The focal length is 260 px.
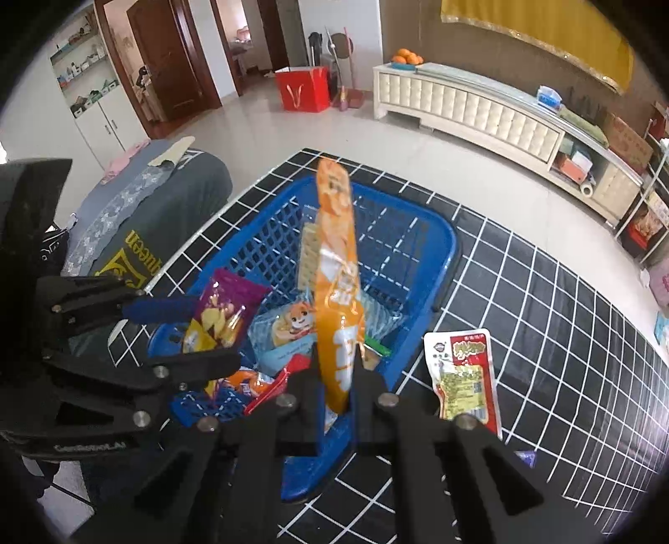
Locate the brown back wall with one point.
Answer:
[481,46]

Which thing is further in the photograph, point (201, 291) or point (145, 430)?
point (201, 291)

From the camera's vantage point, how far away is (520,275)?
0.997 ft

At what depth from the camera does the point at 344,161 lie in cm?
46.5

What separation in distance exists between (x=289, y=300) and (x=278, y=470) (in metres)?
0.27

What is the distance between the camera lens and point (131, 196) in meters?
0.54

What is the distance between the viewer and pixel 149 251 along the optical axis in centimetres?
54.6

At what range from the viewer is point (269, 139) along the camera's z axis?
1440 millimetres

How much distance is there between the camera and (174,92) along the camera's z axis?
6.512 feet

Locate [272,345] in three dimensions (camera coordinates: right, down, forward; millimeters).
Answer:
(-65, 62, 254)

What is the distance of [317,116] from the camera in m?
1.53

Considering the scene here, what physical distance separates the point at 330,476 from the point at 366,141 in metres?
1.49

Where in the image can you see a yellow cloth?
(543, 26)

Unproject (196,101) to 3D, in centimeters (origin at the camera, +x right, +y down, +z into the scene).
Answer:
(-159.7, -210.9, 205.4)

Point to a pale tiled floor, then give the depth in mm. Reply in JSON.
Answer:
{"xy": [258, 137], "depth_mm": 1474}

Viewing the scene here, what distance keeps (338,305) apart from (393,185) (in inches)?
15.27

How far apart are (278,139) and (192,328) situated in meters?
1.61

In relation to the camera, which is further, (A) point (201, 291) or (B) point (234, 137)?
(B) point (234, 137)

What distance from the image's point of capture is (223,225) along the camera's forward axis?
16.21 inches

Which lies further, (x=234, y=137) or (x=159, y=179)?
(x=234, y=137)
